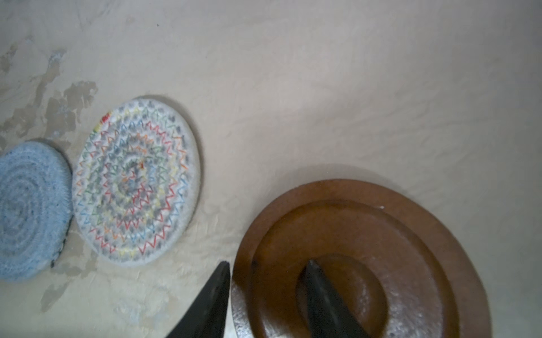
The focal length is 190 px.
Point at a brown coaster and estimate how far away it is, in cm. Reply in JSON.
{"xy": [394, 262], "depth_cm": 8.4}
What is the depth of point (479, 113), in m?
0.09
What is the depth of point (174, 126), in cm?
12.3
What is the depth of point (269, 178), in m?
0.11
